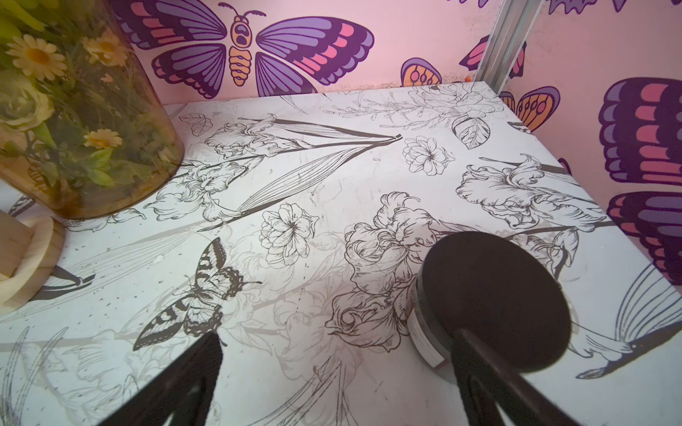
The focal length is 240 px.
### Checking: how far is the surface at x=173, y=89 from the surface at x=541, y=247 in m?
Approximately 0.502 metres.

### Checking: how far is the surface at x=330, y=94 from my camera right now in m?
Approximately 0.384 metres.

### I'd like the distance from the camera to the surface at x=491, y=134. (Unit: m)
Approximately 0.307 metres.

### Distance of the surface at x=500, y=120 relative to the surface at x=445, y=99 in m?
Approximately 0.082 metres.

